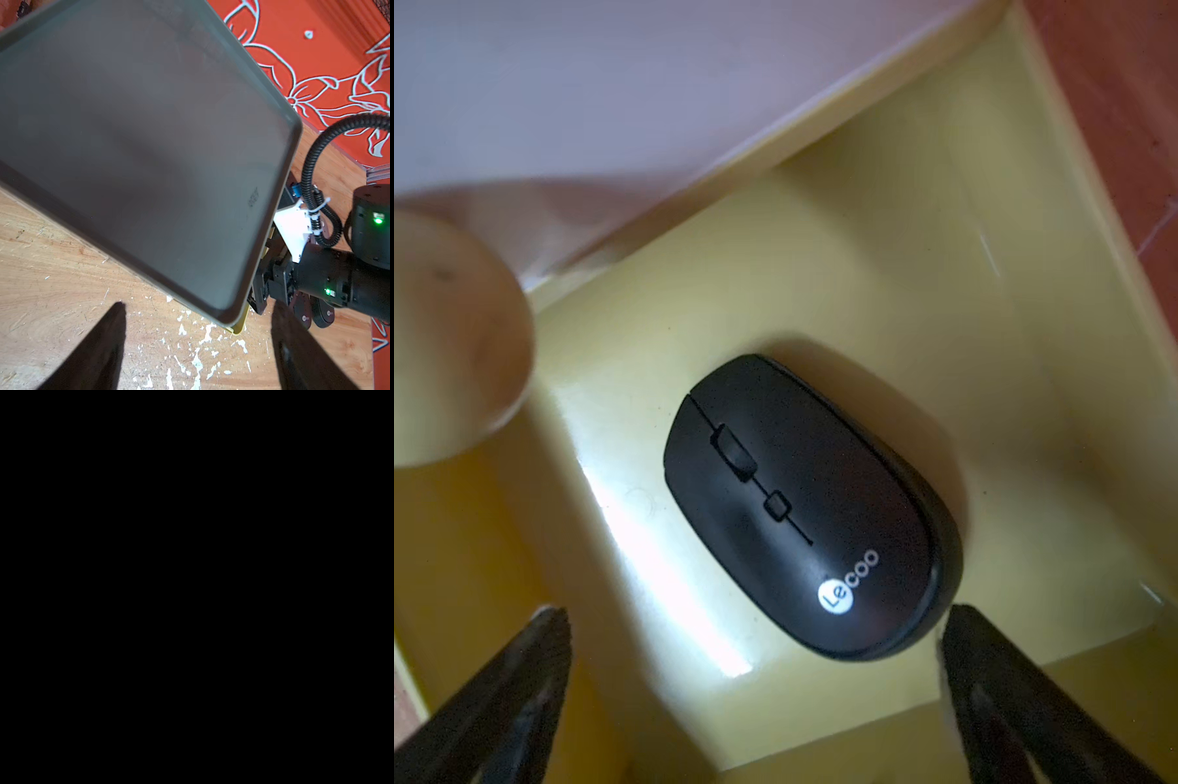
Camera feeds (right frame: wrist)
Operator: What's the left/right, up/down, in/out move that gets the jaws onto the black mouse located at x=804, y=509?
Robot: right 0.5 inches, up 0.2 inches, forward 1.3 inches
Operator: Please give the three-axis offset from the jaws to the open yellow drawer located at x=1019, y=299.
Robot: right 3.0 inches, up 2.0 inches, forward 2.6 inches
